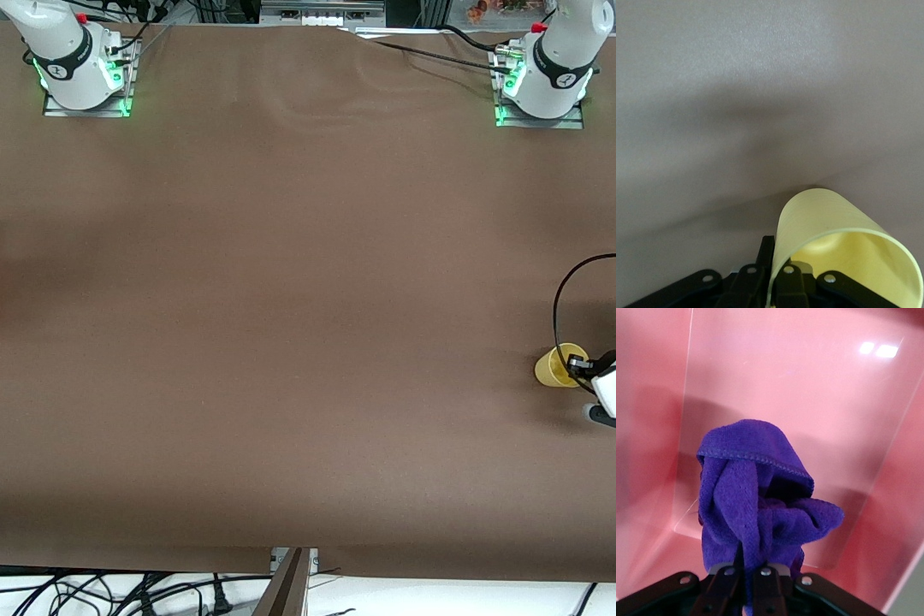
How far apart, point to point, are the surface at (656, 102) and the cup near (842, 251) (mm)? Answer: 164 mm
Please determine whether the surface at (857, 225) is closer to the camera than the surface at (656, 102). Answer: Yes
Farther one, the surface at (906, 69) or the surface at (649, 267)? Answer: The surface at (649, 267)
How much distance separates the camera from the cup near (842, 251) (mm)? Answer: 175 mm
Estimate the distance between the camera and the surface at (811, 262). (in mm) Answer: 179 mm
